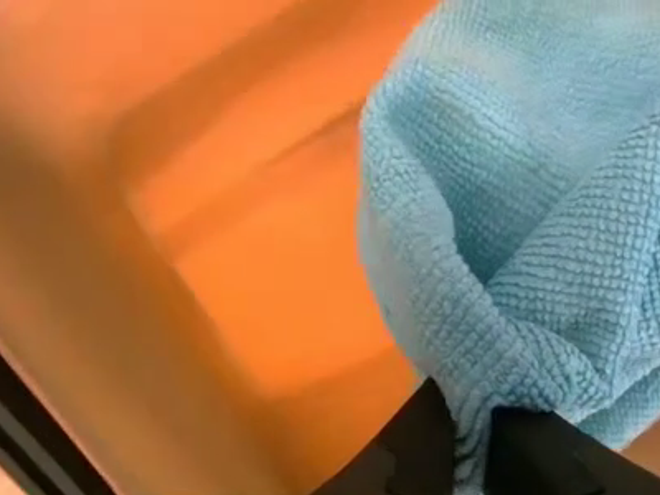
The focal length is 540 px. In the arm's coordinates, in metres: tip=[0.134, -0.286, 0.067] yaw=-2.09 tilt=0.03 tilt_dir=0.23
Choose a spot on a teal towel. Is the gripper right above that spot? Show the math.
Teal towel: pixel (480, 388)
Where the gripper would land: (445, 285)
Gap right in the picture ≈ 0.002 m
Gap up in the picture ≈ 0.011 m (as if seen from straight overhead; perspective puts the point's pixel below the landing spot)
Picture right, in the arm's axes = (cos(yaw), sin(yaw)) = (cos(-2.09), sin(-2.09)) = (-0.496, -0.868)
Picture up, in the arm's axes = (-sin(yaw), cos(yaw)) = (0.868, -0.496)
Move = gap right × picture right + gap up × picture up = 0.002 × (-0.496, -0.868) + 0.011 × (0.868, -0.496) = (0.009, -0.007) m
New position = tip + move = (0.134, -0.286) + (0.009, -0.007) = (0.143, -0.293) m
Distance to move = √(0.009² + (-0.007)²) = 0.011 m
Lined up (within 0.02 m)? 0.011 < 0.02, so yes
